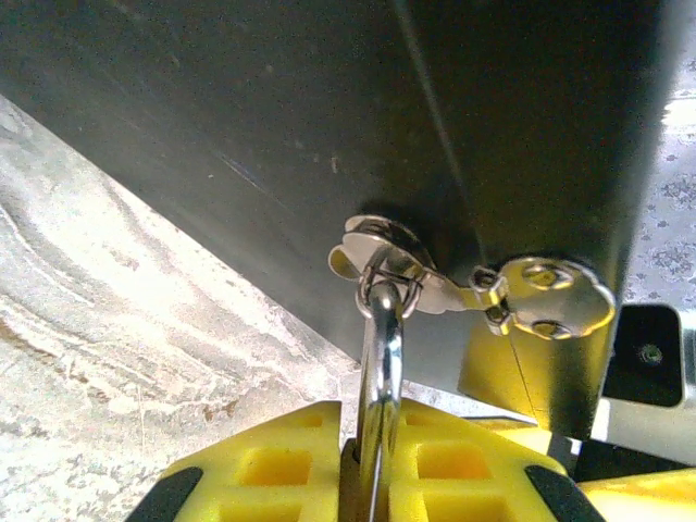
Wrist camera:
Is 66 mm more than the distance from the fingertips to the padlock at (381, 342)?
yes
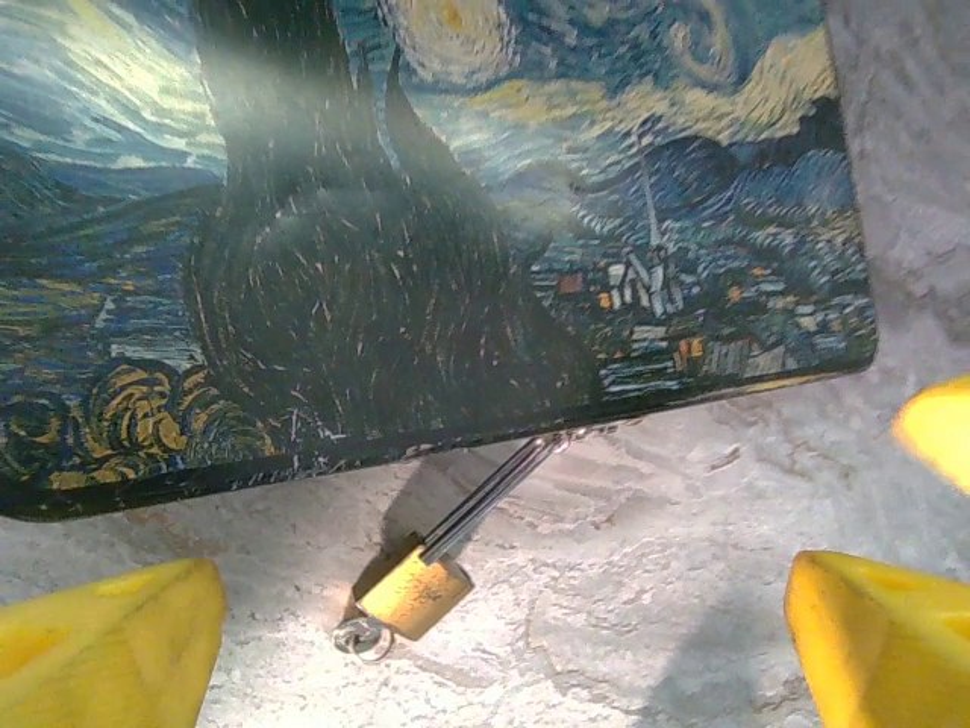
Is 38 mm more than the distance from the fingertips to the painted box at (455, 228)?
no
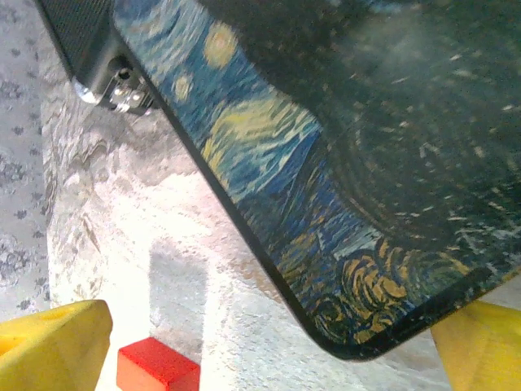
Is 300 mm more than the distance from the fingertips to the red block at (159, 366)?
yes
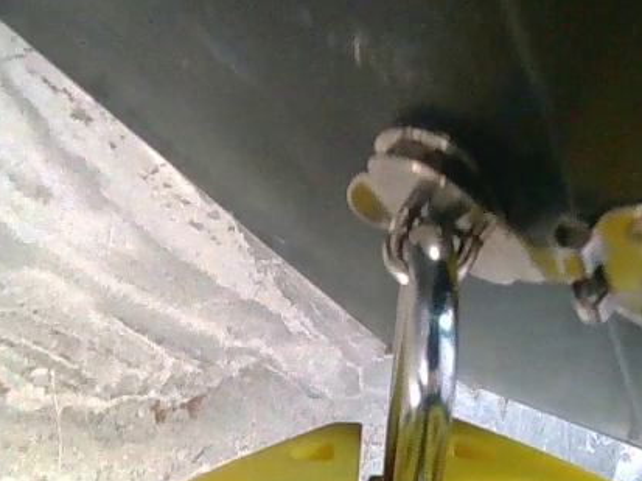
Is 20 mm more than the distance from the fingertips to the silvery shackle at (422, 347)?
no
